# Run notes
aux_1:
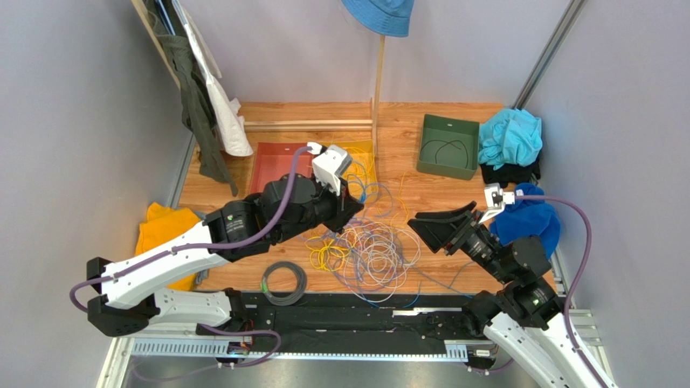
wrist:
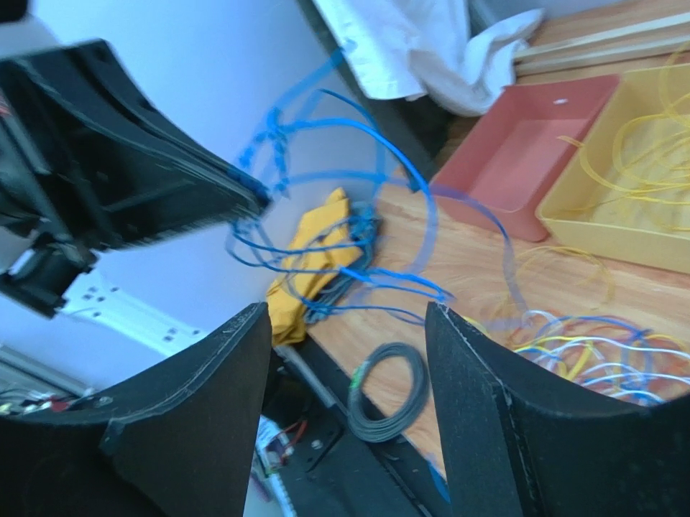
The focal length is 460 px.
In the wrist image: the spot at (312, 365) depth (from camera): 0.709 meters.
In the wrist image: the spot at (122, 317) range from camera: 0.542 meters.
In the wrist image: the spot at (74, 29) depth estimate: 0.690 meters.
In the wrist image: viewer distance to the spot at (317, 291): 0.738 meters.
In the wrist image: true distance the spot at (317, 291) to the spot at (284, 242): 0.205 meters.
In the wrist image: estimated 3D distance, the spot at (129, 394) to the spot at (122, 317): 0.519 meters.
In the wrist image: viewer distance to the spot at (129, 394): 0.077 meters.
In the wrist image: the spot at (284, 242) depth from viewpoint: 0.910 meters.
